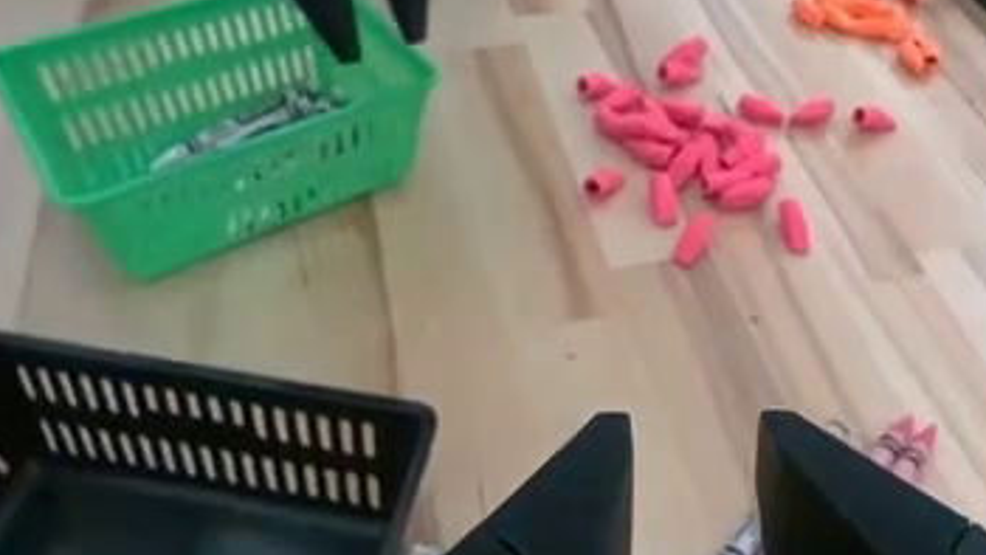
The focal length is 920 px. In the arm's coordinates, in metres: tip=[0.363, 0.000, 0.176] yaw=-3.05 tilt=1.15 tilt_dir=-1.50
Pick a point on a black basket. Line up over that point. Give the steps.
Black basket: at (74, 494)
Spot straight below the gripper: below the image
Offset right in the image ~ -0.180 m
Offset up in the image ~ 0.099 m
Image right, in the arm's axes = (cos(yaw), sin(yaw)) = (cos(-3.05), sin(-3.05)) = (-0.996, -0.091)
Image up, in the arm's axes = (-sin(yaw), cos(yaw)) = (0.091, -0.996)
Move = offset right * image right + offset up * image up = -0.180 * (-0.996, -0.091) + 0.099 * (0.091, -0.996) = (0.188, -0.082) m
Goal = tip + move = (0.363, 0.000) + (0.188, -0.082) = (0.551, -0.082) m
Length of the move = sqrt(0.188**2 + (-0.082)**2) = 0.205 m
Already lined up (within 0.02 m)? 0.205 >= 0.02, so no
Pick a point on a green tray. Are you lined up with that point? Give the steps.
Green tray: at (111, 88)
Spot straight below the gripper: below the image
Offset right in the image ~ -0.229 m
Offset up in the image ~ 0.282 m
Image right, in the arm's axes = (cos(yaw), sin(yaw)) = (cos(-3.05), sin(-3.05)) = (-0.996, -0.091)
Image up, in the arm's axes = (-sin(yaw), cos(yaw)) = (0.091, -0.996)
Move = offset right * image right + offset up * image up = -0.229 * (-0.996, -0.091) + 0.282 * (0.091, -0.996) = (0.254, -0.260) m
Goal = tip + move = (0.363, 0.000) + (0.254, -0.260) = (0.617, -0.260) m
Length of the move = sqrt(0.254**2 + (-0.260)**2) = 0.363 m
Lined up (within 0.02 m)? 0.363 >= 0.02, so no
